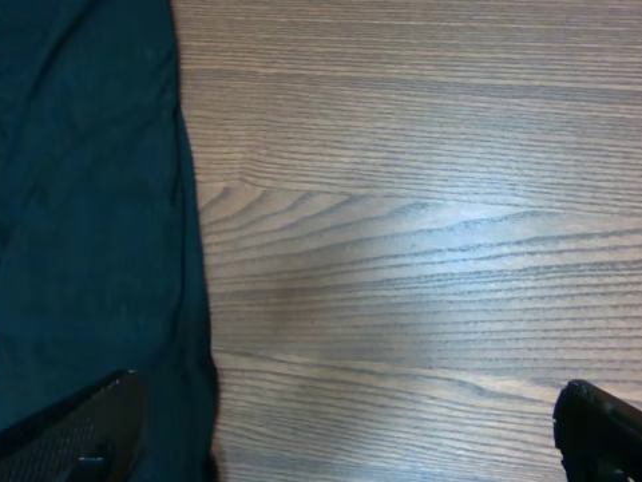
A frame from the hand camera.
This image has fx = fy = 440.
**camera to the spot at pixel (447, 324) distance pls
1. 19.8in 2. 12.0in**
2.

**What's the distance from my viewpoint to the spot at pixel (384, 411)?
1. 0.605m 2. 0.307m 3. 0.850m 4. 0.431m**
2.

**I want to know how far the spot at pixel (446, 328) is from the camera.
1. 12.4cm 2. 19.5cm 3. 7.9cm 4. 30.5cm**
4.

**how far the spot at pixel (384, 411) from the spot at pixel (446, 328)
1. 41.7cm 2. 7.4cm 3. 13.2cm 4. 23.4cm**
2.

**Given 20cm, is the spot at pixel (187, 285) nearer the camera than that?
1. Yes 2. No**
2.

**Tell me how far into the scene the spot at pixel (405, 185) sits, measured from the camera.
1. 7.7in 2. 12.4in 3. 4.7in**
2.

